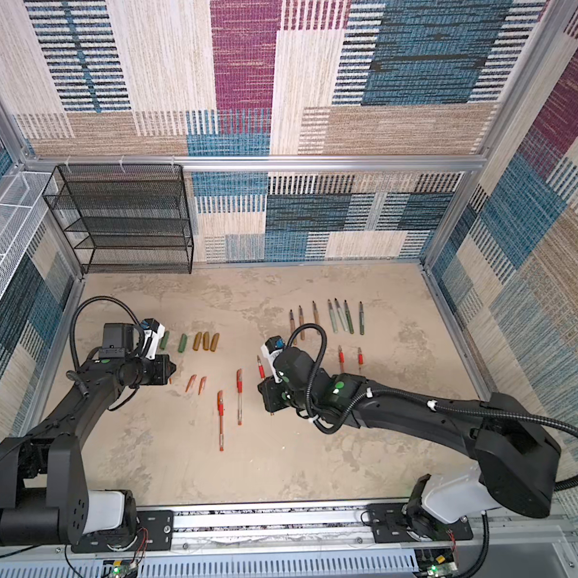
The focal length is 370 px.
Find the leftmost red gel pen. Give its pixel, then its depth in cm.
(221, 407), 91.0 cm
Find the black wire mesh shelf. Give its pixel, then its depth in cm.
(118, 218), 111.2 cm
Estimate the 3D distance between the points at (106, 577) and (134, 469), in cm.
19.7
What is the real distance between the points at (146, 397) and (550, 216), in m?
1.004
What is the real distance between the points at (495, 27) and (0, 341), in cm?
127.9
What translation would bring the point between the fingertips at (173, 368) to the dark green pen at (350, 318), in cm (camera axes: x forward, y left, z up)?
18.5, -49.0, 11.4
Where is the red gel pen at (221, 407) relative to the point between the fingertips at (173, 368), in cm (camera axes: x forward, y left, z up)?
1.3, -11.7, -10.0
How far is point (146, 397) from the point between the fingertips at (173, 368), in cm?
12.1
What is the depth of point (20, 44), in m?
0.757
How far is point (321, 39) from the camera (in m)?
0.755
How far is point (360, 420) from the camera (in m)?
0.588
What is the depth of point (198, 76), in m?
0.804
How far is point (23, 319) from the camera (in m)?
0.959
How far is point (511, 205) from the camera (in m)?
0.877
